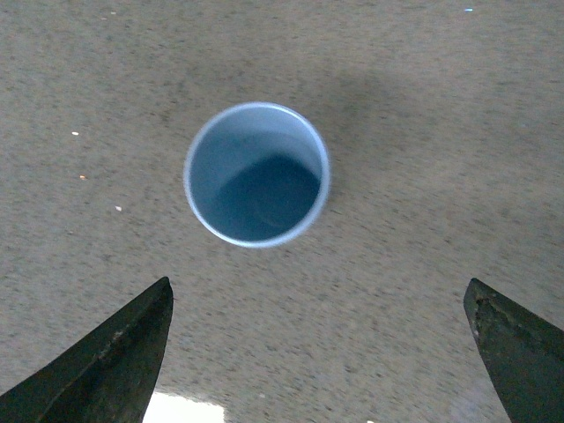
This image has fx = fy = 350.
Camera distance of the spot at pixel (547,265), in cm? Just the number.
25.3

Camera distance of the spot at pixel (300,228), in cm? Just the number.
18.0

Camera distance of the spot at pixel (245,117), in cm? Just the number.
19.9

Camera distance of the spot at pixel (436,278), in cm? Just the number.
26.2

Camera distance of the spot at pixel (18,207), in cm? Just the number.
31.8

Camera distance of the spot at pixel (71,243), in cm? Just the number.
30.6

